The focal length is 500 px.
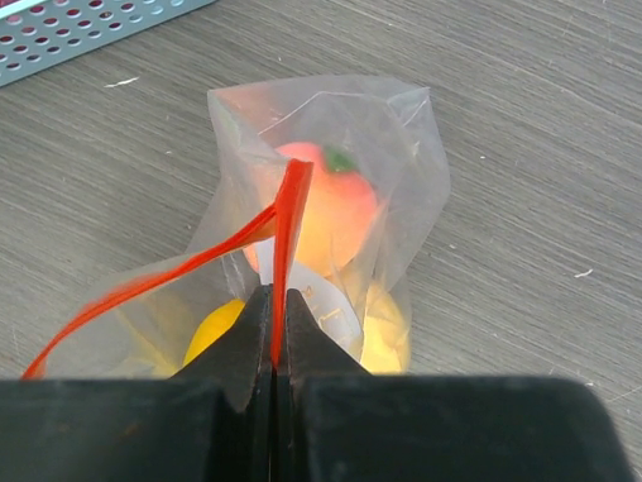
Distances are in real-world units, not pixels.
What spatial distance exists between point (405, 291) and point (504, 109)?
0.464ft

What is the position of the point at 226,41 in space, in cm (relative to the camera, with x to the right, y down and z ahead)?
(-6.7, -14.1, 34.4)

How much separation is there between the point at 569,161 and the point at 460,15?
12.4cm

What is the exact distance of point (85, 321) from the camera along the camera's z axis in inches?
13.08

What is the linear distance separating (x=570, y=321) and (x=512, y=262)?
5.5 centimetres

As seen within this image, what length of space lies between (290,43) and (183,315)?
20.2 centimetres

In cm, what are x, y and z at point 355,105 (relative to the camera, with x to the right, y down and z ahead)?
(2.3, -9.2, 33.9)

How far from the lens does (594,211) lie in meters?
0.34

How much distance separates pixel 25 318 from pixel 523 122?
1.215 ft

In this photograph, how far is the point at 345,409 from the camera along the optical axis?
0.03 m

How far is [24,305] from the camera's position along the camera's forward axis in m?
0.33

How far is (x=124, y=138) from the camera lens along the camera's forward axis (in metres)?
0.34

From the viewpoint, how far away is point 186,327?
1.089ft

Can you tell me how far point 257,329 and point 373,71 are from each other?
27.9 cm

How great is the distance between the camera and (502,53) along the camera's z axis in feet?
1.14

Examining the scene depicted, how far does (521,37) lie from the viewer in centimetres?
34.8

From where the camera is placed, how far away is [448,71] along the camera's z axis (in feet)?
1.14

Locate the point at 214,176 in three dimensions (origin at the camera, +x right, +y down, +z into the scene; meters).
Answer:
(-0.074, -0.045, 0.340)
